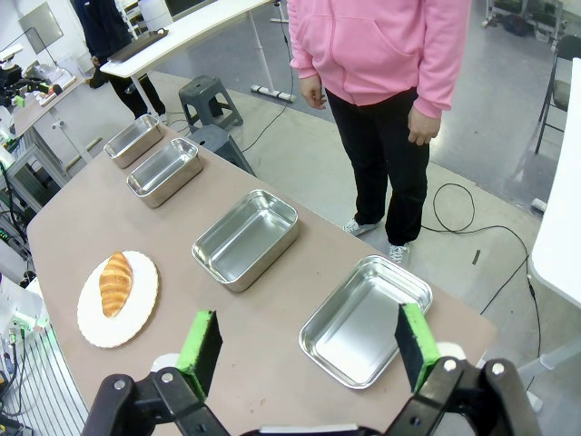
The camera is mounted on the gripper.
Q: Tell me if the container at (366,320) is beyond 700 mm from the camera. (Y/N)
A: N
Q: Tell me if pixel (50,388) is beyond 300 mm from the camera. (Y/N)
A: Y
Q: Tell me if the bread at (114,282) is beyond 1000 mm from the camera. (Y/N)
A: N
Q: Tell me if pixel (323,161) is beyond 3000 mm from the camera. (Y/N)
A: N
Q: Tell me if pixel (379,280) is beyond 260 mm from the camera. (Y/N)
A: Y
